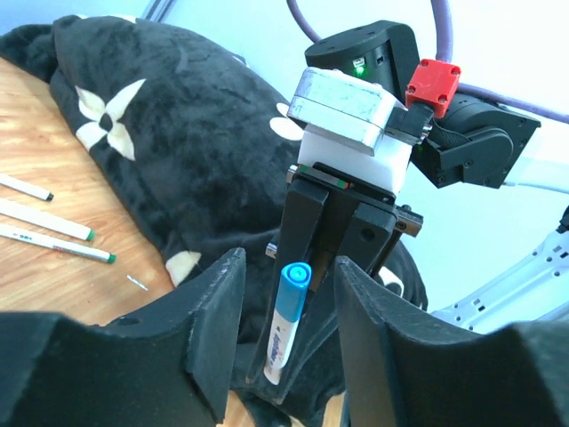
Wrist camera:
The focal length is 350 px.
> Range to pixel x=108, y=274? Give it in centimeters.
35.8 centimeters.
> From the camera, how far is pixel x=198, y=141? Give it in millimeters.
414 millimeters.
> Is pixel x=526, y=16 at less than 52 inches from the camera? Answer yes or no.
Yes.
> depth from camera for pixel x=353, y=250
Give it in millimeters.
184 millimeters.
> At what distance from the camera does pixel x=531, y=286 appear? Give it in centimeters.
38.7 centimeters.
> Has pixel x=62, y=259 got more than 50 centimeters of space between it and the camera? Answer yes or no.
No.
